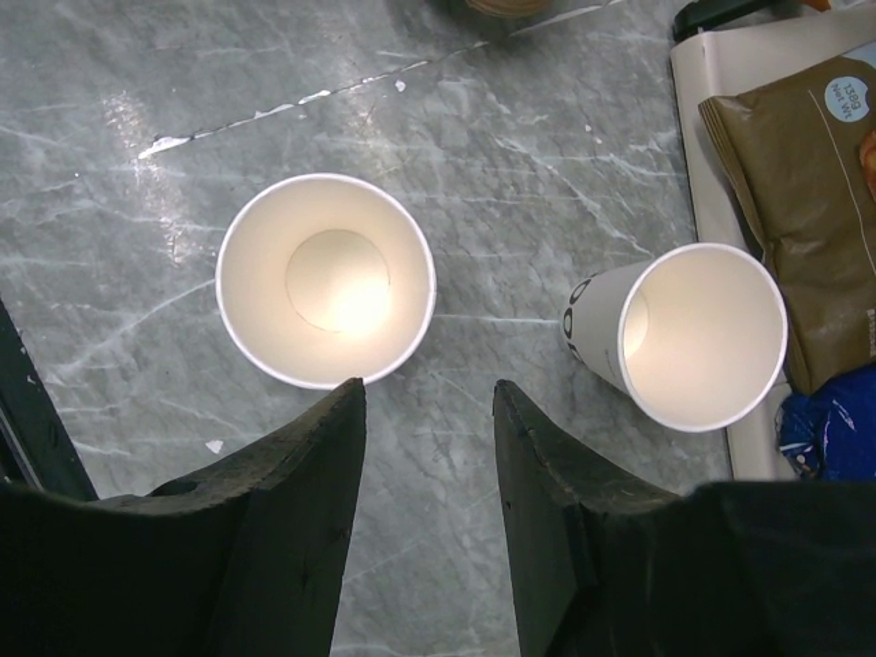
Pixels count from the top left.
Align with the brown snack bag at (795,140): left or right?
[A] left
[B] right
[B]
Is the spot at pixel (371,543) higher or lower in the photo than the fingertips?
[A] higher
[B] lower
[B]
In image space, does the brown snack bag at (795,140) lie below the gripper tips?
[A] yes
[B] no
[B]
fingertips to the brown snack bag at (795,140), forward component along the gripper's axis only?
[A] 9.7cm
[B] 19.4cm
[B]
